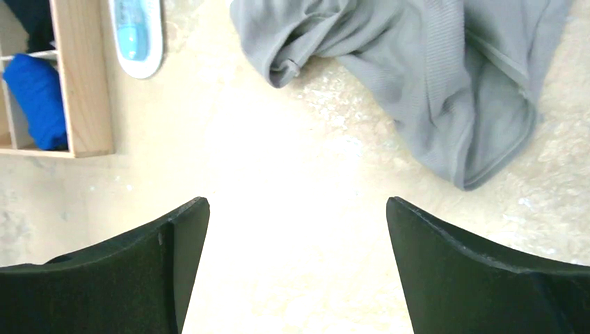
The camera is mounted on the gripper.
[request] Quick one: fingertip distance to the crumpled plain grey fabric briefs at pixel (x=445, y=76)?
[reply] roughly 0.122m
